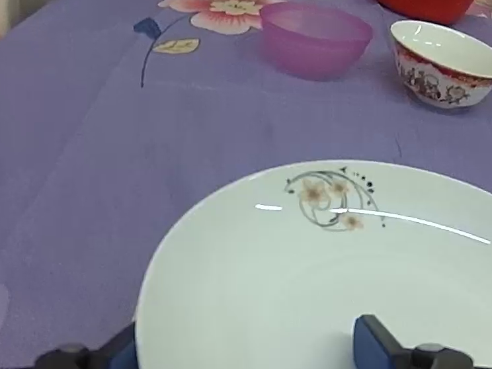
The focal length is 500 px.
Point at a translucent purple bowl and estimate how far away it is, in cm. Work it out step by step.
Location: (315, 41)
Edges: (263, 34), (365, 49)
Size in pixels = √((365 - 263)² + (49 - 34)²) = 103 px
Real size ≈ 8.5 cm
Depth = focal length · real size / size in pixels = 500 · 8.5 / 103 = 41.3 cm
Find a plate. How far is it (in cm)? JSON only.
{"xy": [256, 289], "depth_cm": 17.0}
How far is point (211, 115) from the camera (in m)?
0.34
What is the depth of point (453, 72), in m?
0.36
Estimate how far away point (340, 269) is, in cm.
18.9
